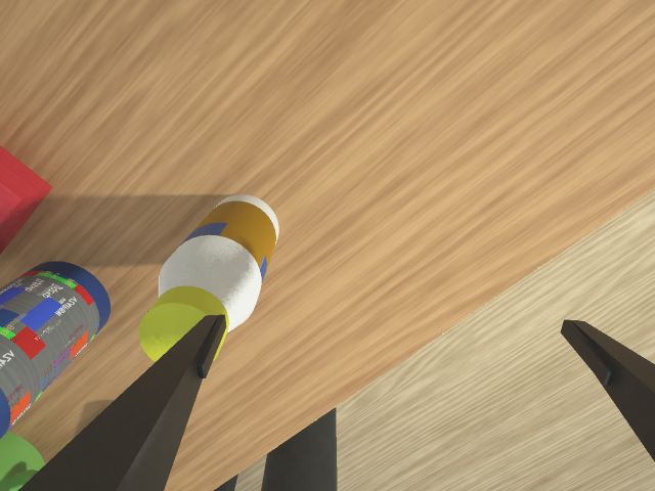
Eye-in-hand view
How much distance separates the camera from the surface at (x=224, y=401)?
About 31.6 cm
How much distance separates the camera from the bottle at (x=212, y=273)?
About 16.6 cm
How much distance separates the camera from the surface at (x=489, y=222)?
About 26.1 cm
